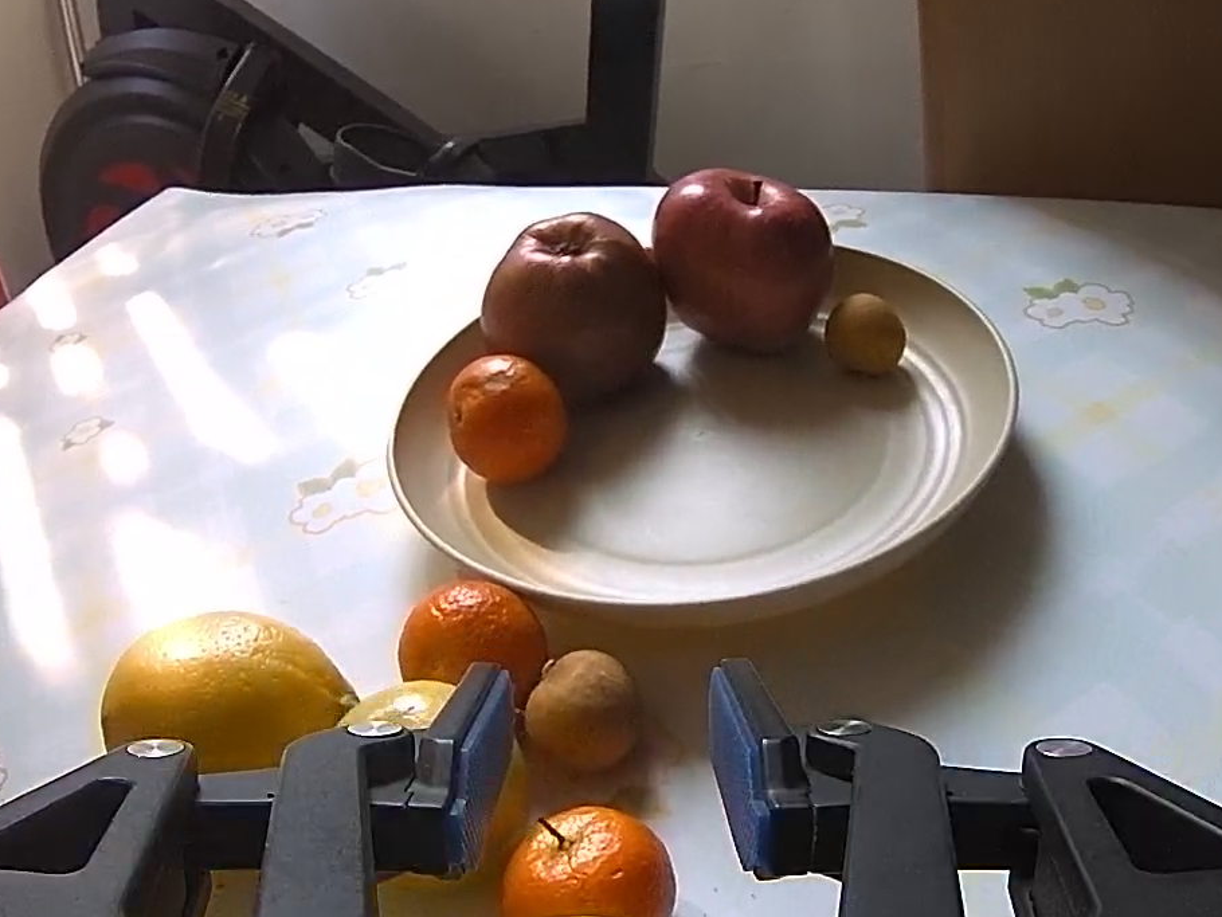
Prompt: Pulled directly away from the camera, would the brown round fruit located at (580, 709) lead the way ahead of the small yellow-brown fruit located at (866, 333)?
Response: No

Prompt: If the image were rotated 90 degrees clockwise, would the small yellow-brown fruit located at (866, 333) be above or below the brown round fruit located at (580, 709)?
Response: Below

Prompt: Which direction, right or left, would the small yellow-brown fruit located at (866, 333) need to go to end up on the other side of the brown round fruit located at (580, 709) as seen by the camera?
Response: Left

